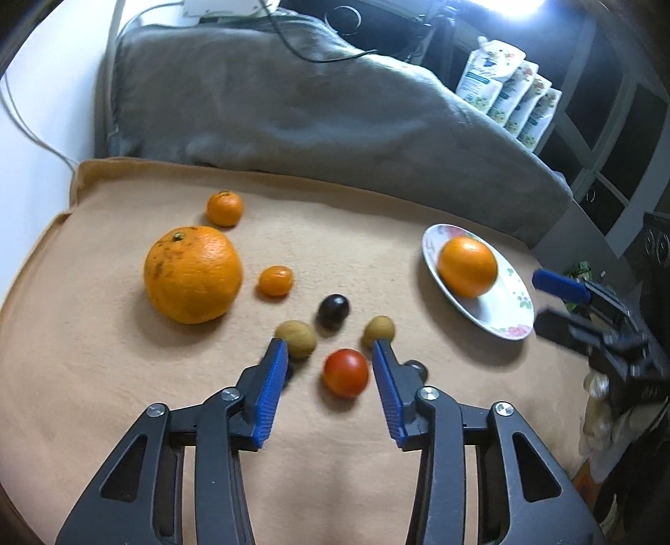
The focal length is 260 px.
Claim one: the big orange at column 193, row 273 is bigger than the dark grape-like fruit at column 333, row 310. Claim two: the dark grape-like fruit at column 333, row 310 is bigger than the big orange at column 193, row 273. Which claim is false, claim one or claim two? claim two
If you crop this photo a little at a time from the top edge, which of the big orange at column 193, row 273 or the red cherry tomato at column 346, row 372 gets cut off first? the big orange
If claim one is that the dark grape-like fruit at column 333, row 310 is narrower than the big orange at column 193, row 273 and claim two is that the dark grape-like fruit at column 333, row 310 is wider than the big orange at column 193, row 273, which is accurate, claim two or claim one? claim one
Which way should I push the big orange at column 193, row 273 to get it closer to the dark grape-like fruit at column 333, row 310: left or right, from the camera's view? right
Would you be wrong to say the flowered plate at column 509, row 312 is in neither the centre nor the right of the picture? yes
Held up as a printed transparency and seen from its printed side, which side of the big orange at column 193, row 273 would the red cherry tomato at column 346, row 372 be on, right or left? right
